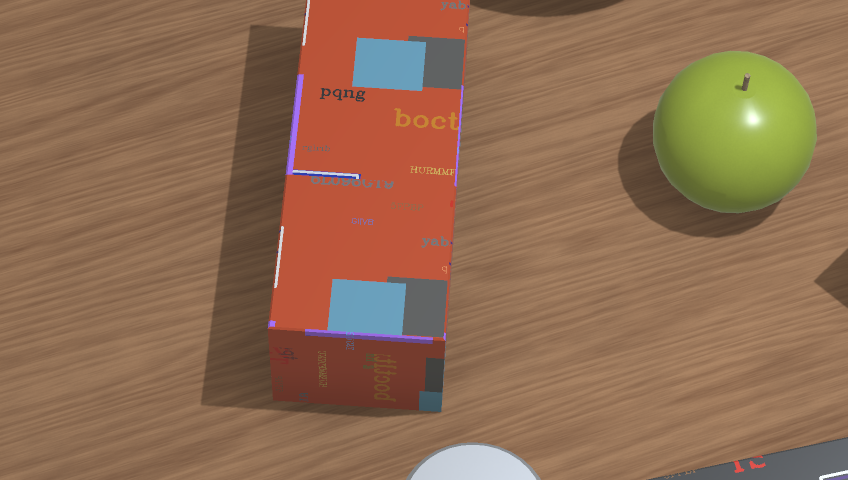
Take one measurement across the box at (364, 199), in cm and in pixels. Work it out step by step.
Physical span ≈ 7.4 cm
Edges: (283, 194), (455, 206)
Span in pixels = sqrt((455 - 283)^2 + (206 - 194)^2) = 172 px
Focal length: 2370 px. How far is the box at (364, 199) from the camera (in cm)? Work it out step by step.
Distance from the camera = focal length * physical span / span in pixels = 2370 * 7.4 / 172 = 102.0 cm
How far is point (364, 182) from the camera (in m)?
1.020
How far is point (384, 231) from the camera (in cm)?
100.7
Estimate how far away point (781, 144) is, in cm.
104.4
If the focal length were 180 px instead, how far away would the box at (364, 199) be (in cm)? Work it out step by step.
Distance from the camera = focal length * physical span / span in pixels = 180 * 7.4 / 172 = 7.7 cm
